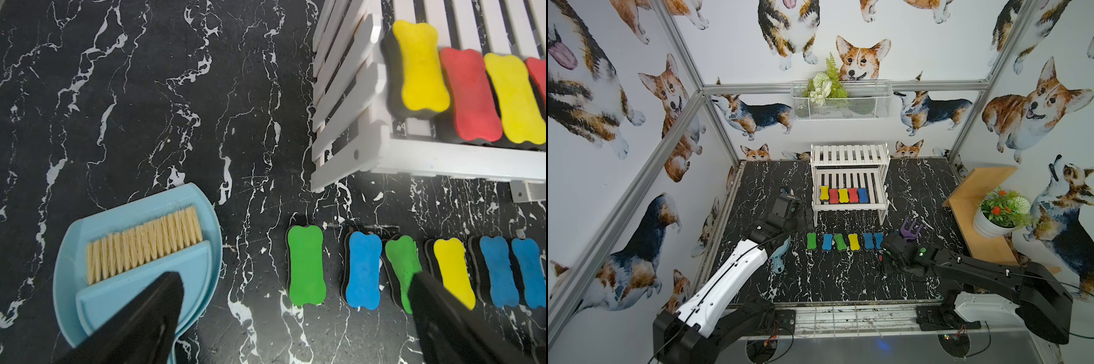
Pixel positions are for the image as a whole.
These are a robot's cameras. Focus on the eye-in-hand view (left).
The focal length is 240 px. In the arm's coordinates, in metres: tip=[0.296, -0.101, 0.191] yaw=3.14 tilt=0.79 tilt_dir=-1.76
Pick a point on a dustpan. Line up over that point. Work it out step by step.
Dustpan: pixel (72, 273)
Spot straight below the gripper: (268, 249)
Error right in the image ~ -0.184 m
Error up in the image ~ -0.016 m
Image right, in the arm's axes = (cos(yaw), sin(yaw)) = (cos(3.14), sin(3.14)) = (-1.000, 0.002)
Image up, in the arm's axes = (-sin(yaw), cos(yaw)) = (-0.002, -1.000)
Move = error right * image right + error up * image up = -0.184 * (-1.000, 0.002) + (-0.016) * (-0.002, -1.000) = (0.184, 0.016) m
Target = tip + move = (0.296, -0.101) + (0.184, 0.016) = (0.480, -0.085) m
Distance to move = sqrt(0.184**2 + 0.016**2) = 0.185 m
Already lined up (within 0.02 m)? 0.185 >= 0.02, so no
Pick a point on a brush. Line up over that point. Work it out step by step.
Brush: pixel (143, 247)
Spot straight below the gripper: (268, 249)
Error right in the image ~ -0.125 m
Error up in the image ~ 0.004 m
Image right, in the arm's axes = (cos(yaw), sin(yaw)) = (cos(3.14), sin(3.14)) = (-1.000, 0.002)
Image up, in the arm's axes = (-sin(yaw), cos(yaw)) = (-0.002, -1.000)
Move = error right * image right + error up * image up = -0.125 * (-1.000, 0.002) + 0.004 * (-0.002, -1.000) = (0.125, -0.004) m
Target = tip + move = (0.296, -0.101) + (0.125, -0.004) = (0.421, -0.105) m
Distance to move = sqrt(0.125**2 + (-0.004)**2) = 0.125 m
Already lined up (within 0.02 m)? 0.125 >= 0.02, so no
